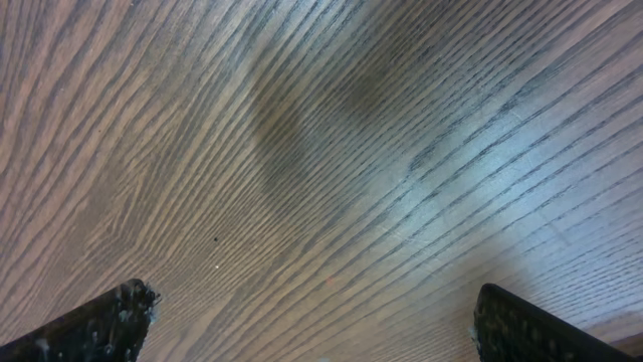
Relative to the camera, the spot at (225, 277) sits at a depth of 8.6 in.
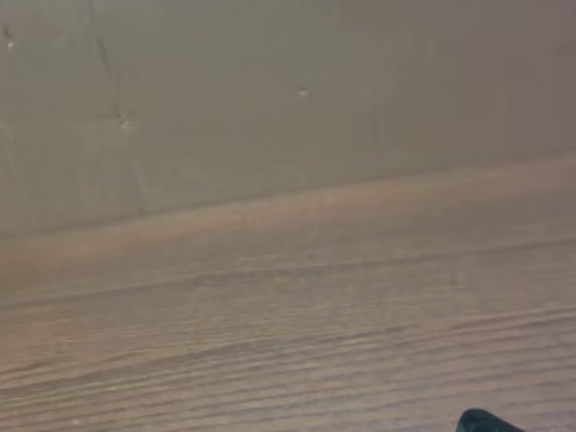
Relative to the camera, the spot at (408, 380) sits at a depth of 14.3 in.
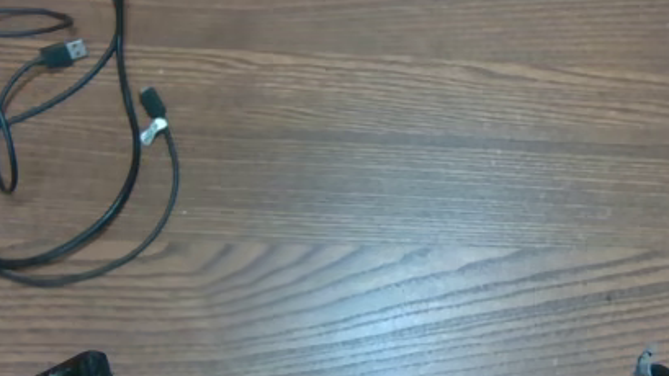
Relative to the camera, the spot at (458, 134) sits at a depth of 16.5 in.
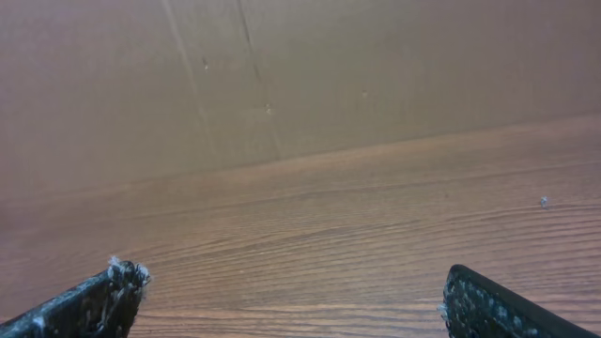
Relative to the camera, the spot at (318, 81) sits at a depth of 23.2 in.
